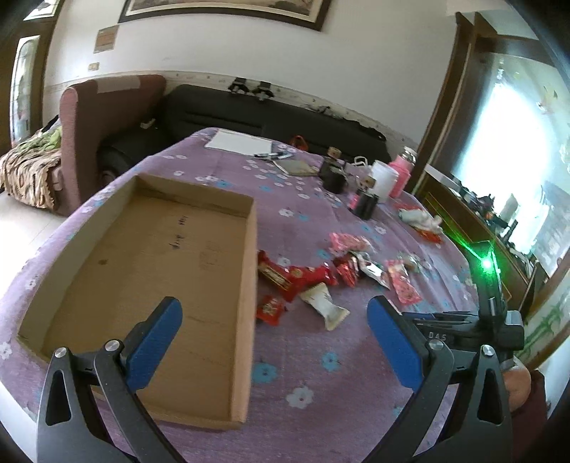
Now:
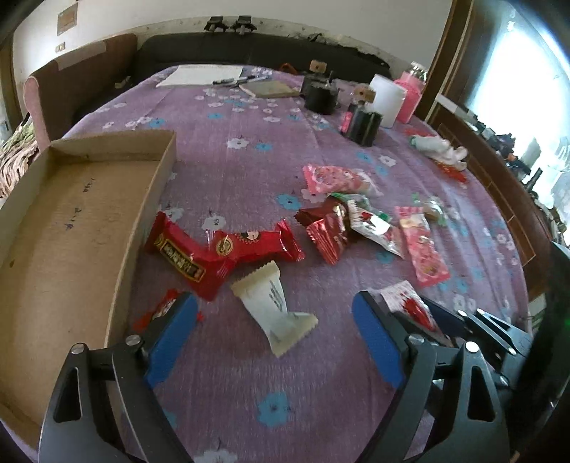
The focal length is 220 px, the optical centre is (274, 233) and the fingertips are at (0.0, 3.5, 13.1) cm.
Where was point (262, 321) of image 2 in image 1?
[322, 310]
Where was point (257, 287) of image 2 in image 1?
[316, 294]
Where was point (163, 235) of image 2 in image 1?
[264, 263]
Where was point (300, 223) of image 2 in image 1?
[334, 265]
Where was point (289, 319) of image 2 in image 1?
[335, 309]
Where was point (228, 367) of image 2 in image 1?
[303, 337]
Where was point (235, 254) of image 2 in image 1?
[303, 277]
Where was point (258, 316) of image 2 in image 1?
[319, 308]
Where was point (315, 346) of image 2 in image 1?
[346, 328]
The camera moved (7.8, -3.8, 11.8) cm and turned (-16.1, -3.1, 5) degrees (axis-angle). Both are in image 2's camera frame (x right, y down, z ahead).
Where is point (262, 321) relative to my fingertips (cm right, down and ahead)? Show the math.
Match in image 1: (322, 310)
Lens distortion: small
With the camera's turn undone = (322, 310) rotated by (16.1, 3.1, -5) degrees = (335, 241)
Shift in y = 241 - 321 = -80 px
Pixels from centre = 241 - 233 = 8 px
Depth = (focal length * move down - pixels from centre * move ahead) / shift = (220 * (-3.8) - 8 * 11.8) / (-80) = (-836 - 94.4) / (-80) = -930.4 / (-80) = 11.6 cm
Right of the camera ~ -0.7 cm
Down from the camera ~ 4.9 cm
From the fingertips = (right, down, depth) - fingertips = (-0.7, 4.9, 11.6) - (0.0, 3.5, 13.1) = (-0.7, 1.4, -1.5) cm
If I closed now, would that point be between the fingertips? yes
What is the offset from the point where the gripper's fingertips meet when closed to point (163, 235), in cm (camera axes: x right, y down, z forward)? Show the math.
Match in image 1: (264, 263)
Lens distortion: too large to triangulate
Depth ~ 13.6 cm
Right of the camera ~ -7.6 cm
Down from the camera ~ 0.1 cm
From the fingertips = (right, down, depth) - fingertips = (-7.6, 0.1, 13.6) - (0.0, 3.5, 13.1) = (-7.6, -3.4, 0.5) cm
If I closed now, would that point be between the fingertips? no
